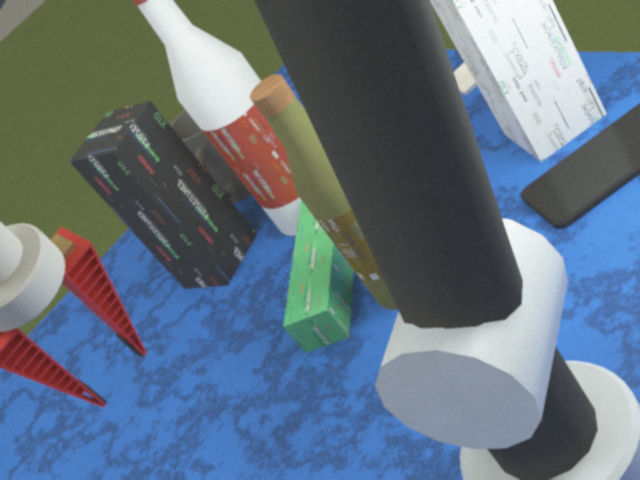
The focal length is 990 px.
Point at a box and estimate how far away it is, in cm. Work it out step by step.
Pixel: (317, 288)
Endpoints: (291, 274), (352, 283)
Size in pixels = √((352 − 291)² + (283 − 274)²) = 62 px
Actual size ≈ 5.7 cm
Distance from the camera = focal length × actual size ÷ size in pixels = 990 × 5.7 ÷ 62 = 91.0 cm
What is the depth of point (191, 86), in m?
0.93
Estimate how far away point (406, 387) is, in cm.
55.5
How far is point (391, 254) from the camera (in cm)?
50.0
